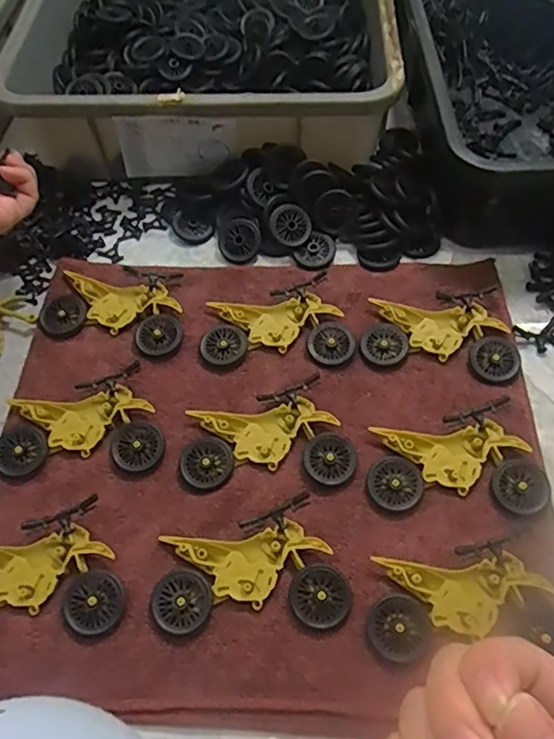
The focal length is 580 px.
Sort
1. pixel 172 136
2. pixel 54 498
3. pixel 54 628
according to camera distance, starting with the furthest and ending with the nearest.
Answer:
pixel 172 136
pixel 54 498
pixel 54 628

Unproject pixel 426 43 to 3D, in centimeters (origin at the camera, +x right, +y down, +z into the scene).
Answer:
(13.4, -29.1, 51.9)

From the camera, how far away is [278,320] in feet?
1.536

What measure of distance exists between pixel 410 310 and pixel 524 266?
0.394 ft

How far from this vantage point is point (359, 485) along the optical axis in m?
0.402

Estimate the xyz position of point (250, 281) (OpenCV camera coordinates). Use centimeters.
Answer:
(-2.3, -7.7, 50.3)

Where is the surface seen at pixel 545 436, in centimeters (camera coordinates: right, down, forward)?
(19.7, 4.9, 42.4)

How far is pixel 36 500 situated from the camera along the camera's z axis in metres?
0.405

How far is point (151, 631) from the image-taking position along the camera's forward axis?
1.170 ft

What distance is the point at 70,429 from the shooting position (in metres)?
0.424

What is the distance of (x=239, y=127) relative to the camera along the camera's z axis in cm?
50.9

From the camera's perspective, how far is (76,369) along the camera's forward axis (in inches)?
18.07

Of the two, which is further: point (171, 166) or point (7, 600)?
point (171, 166)

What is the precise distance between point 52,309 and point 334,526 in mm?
291

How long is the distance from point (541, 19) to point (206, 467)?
56.8 centimetres

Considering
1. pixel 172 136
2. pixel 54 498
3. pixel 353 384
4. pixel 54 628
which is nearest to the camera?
pixel 54 628

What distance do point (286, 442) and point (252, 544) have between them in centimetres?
7.5

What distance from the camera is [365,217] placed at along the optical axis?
0.509m

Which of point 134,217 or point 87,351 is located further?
point 134,217

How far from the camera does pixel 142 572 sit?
1.224 ft

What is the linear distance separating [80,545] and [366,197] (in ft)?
1.243

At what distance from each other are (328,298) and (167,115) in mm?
209

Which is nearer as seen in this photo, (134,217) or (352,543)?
(352,543)
